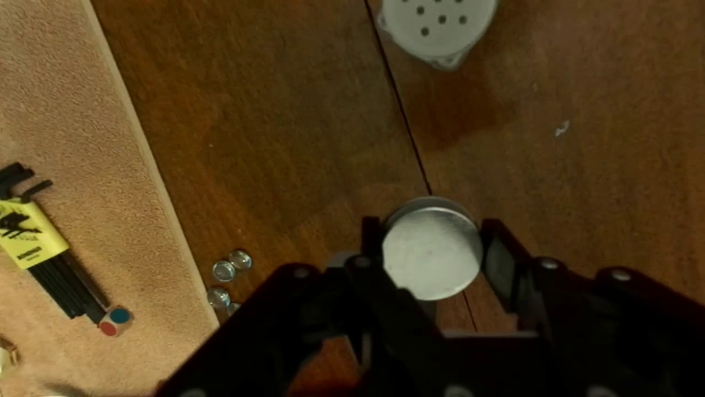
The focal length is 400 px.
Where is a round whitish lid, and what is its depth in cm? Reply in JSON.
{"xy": [434, 26], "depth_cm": 14.5}
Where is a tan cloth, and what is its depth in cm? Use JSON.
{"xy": [72, 135], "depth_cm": 31.4}
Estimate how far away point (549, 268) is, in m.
0.123
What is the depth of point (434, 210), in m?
0.161
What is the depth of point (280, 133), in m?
0.286
